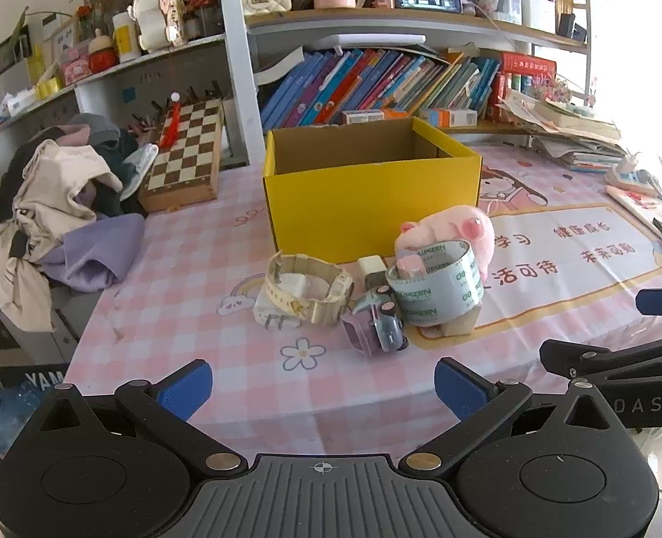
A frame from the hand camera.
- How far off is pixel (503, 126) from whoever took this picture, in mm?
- Close to 762 millimetres.
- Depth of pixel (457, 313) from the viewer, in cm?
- Depth: 26.6 centimetres.
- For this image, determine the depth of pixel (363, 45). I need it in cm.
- That's 62.5 centimetres.
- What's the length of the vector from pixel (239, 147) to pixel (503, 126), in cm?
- About 67.2 centimetres.
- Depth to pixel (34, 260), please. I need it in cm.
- I'd say 41.9 centimetres.
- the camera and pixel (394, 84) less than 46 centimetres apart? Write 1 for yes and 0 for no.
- 0
